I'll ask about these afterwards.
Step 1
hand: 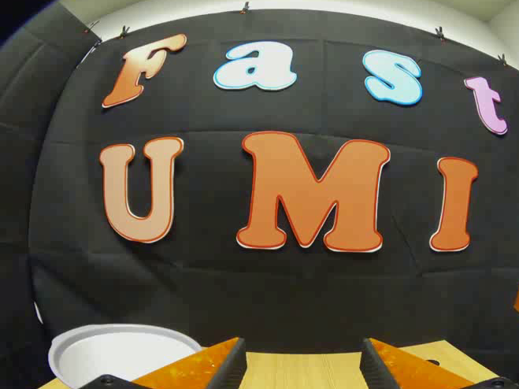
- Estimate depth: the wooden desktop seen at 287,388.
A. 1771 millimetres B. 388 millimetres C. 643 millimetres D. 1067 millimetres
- B.
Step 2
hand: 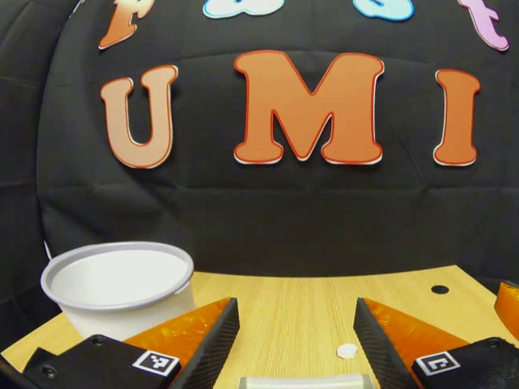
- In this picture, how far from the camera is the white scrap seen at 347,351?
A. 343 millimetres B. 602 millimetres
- A.
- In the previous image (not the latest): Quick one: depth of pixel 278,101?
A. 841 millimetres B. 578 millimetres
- B.
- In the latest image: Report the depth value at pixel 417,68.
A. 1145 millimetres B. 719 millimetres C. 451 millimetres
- C.
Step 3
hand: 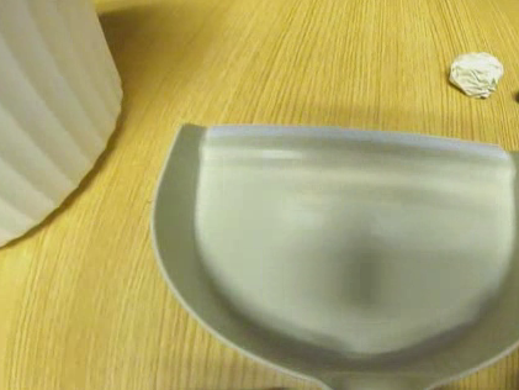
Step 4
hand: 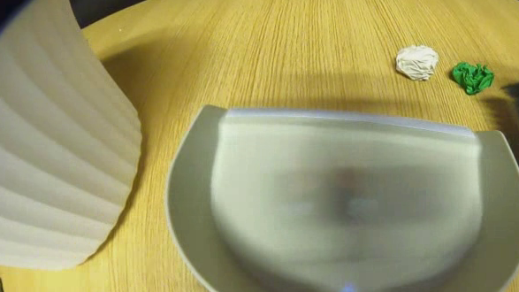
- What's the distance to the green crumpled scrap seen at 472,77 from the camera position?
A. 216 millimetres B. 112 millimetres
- A.
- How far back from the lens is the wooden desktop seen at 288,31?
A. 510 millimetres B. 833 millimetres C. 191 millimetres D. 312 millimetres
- D.
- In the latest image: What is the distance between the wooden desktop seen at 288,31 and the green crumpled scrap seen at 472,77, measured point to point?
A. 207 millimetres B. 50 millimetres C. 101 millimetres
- A.
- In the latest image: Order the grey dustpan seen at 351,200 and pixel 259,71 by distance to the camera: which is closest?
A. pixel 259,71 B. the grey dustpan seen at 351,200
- B.
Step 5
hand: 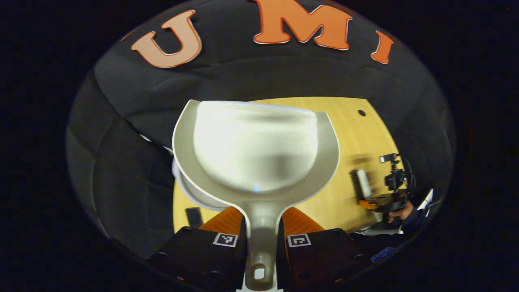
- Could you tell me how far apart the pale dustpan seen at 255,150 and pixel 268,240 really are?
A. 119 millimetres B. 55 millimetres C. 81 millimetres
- A.
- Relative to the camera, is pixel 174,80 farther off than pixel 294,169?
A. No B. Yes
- B.
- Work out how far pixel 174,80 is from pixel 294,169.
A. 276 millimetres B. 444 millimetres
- B.
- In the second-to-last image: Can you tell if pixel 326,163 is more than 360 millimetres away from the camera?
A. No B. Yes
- A.
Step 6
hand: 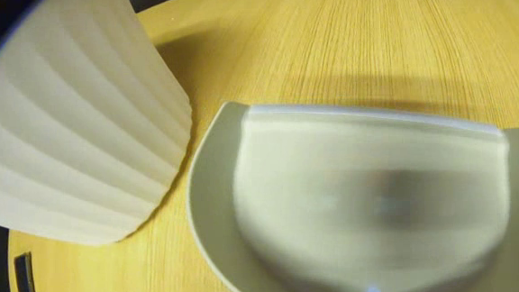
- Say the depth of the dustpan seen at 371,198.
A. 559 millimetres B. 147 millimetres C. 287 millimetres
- B.
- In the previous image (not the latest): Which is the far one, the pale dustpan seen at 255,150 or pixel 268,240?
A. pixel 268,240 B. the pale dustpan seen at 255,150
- B.
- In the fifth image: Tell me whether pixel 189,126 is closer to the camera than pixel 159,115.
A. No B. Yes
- B.
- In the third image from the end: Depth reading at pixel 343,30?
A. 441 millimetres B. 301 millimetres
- B.
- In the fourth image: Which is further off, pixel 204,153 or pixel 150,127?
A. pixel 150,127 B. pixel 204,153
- A.
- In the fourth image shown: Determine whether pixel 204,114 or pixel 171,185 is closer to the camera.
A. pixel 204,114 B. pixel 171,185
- B.
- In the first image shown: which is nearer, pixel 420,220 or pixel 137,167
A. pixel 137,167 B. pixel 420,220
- B.
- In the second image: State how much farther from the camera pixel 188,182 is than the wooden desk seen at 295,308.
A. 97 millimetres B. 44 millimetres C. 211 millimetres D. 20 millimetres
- A.
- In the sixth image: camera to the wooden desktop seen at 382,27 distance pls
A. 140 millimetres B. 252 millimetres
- B.
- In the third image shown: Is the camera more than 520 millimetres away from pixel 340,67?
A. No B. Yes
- A.
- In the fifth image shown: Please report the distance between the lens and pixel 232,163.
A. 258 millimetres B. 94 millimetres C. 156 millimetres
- C.
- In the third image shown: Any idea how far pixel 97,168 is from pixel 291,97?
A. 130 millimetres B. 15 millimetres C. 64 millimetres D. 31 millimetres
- A.
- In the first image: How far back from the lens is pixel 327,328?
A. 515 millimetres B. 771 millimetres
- A.
